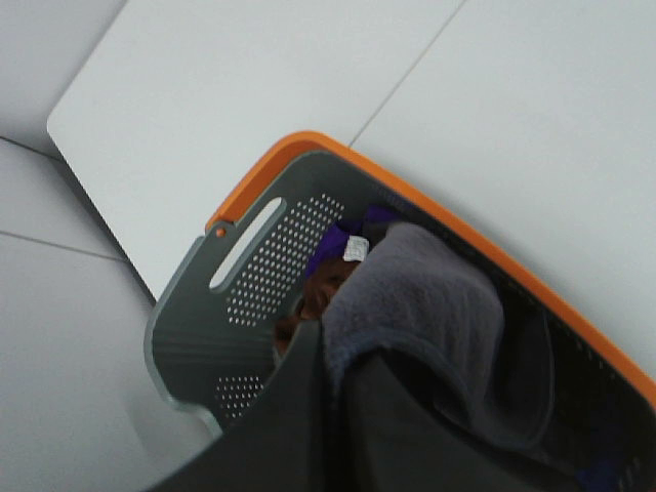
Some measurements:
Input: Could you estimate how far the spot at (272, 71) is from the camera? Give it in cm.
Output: 74.0 cm.
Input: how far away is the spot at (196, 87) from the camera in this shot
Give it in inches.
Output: 31.9 in.
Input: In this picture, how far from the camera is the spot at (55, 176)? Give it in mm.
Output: 952 mm.
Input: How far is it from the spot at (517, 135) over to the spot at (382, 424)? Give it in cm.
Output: 52.2 cm.
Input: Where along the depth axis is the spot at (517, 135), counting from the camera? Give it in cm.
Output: 54.3 cm.
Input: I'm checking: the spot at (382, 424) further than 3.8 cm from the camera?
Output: Yes.
